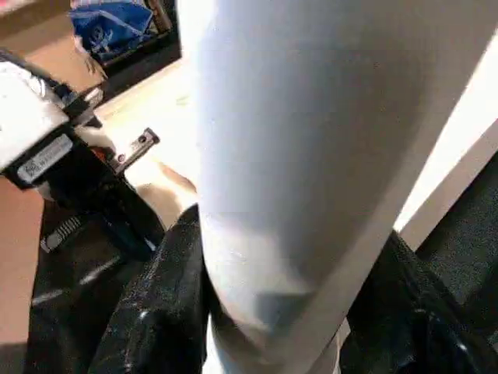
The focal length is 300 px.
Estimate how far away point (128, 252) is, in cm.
23.6
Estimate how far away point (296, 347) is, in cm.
7.7
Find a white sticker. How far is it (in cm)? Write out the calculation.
Pixel: (61, 146)
Edge pixels: (21, 178), (69, 139)
Apparent size = √((69 - 21)² + (178 - 139)²) = 62 px
True size ≈ 3.5 cm
Depth = focal length × true size / apparent size = 300 × 3.5 / 62 = 16.9 cm
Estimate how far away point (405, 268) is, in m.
0.069
